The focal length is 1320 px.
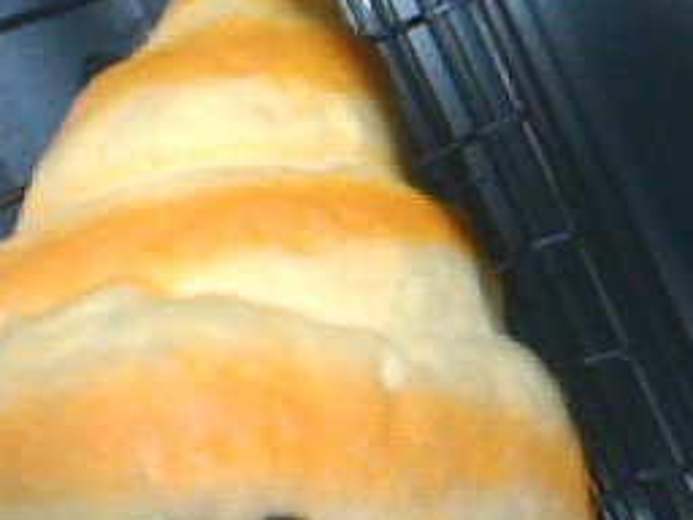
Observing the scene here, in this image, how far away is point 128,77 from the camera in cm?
14.1

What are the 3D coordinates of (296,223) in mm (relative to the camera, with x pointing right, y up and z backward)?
(-5, 3, -123)

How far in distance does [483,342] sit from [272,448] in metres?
0.026

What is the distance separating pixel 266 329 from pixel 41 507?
25mm

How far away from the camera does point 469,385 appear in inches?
4.83

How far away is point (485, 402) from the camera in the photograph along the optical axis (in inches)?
4.85

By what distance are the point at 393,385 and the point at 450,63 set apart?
207 millimetres

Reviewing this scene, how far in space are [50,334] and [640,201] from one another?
0.228 m

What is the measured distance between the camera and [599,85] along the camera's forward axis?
0.316 m

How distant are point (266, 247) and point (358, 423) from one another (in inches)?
0.75

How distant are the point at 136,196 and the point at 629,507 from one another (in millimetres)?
224

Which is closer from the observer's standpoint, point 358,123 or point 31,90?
point 358,123

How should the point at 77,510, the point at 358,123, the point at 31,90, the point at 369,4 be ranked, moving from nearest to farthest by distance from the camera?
1. the point at 77,510
2. the point at 358,123
3. the point at 31,90
4. the point at 369,4

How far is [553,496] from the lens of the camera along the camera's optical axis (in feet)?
0.415

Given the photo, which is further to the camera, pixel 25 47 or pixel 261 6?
pixel 25 47

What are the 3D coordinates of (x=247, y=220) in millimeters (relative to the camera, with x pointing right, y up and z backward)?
(-9, 4, -123)

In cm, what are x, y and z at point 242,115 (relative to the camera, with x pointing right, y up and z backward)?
(-1.1, 1.5, -13.5)

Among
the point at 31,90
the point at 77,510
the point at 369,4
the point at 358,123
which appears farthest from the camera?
the point at 369,4

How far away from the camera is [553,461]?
0.418 ft

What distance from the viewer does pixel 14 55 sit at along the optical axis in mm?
240

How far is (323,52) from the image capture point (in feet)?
0.469

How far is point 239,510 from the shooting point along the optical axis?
0.110 meters

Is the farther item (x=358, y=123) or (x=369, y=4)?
(x=369, y=4)
